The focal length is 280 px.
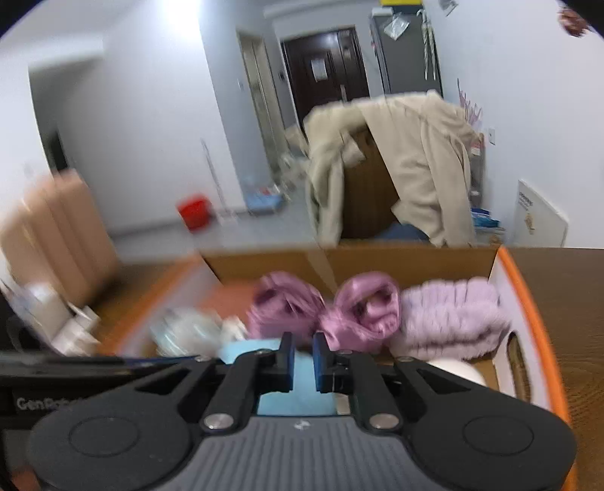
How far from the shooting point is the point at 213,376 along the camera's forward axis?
0.09m

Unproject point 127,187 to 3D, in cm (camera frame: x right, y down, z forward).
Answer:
(-217.6, -104.9, 285.8)

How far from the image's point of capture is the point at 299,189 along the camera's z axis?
10.367ft

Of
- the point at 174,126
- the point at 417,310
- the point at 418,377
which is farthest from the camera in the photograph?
the point at 174,126

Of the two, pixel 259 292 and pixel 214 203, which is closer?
pixel 259 292

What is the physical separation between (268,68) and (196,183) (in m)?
2.04

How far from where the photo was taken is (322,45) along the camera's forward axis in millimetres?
3219

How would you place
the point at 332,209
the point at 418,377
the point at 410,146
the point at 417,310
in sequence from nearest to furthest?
the point at 418,377
the point at 417,310
the point at 410,146
the point at 332,209

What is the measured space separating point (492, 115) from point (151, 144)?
3.04 metres

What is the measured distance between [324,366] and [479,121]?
1857 mm

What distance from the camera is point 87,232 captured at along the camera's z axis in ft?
1.29

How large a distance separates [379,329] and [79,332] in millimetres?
416

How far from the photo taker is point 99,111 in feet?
7.54

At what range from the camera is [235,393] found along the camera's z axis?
76mm

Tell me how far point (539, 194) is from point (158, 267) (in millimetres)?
1248

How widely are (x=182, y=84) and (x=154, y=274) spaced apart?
2522 mm

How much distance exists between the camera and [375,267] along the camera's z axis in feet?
0.87

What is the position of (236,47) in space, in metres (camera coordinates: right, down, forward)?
(-0.745, -2.482, 2.294)

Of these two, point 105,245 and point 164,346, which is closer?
point 164,346

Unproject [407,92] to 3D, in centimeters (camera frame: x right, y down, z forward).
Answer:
(96.4, -167.3, 209.2)

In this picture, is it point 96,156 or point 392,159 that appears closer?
point 392,159

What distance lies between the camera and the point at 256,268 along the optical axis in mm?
307

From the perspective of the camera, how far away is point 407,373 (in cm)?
8.3
